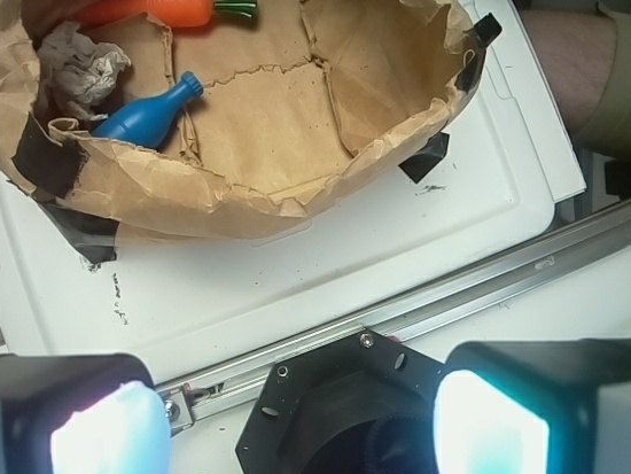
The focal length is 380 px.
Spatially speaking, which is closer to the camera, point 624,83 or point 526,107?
point 526,107

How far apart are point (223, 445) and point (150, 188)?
20.2 cm

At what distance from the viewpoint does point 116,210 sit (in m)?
0.158

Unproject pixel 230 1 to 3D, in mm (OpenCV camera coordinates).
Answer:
(-59, -166, 258)

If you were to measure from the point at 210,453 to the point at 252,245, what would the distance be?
152mm

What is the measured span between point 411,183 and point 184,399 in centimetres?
22.4

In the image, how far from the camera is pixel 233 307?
263 millimetres

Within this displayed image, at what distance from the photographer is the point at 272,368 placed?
0.821 ft

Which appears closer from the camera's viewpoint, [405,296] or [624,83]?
[405,296]

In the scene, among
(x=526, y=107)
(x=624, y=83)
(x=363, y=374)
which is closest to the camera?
(x=363, y=374)

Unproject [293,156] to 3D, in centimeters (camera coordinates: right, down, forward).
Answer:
(-1.6, -5.8, 27.6)

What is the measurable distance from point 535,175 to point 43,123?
12.73 inches

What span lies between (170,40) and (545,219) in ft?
1.016

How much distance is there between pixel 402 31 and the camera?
279mm

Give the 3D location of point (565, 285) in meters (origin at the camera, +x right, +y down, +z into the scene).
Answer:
(0.195, 0.037, 0.298)

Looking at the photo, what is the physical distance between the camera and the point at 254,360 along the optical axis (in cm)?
25.9

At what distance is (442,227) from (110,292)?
244mm

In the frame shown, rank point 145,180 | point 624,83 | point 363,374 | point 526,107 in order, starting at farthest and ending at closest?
point 624,83, point 526,107, point 363,374, point 145,180

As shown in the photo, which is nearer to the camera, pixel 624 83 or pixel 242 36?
pixel 242 36

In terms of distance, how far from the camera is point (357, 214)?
0.280 metres

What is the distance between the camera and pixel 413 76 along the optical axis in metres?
0.279

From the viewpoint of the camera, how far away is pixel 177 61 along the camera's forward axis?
0.874 feet

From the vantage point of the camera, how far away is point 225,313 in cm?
26.2
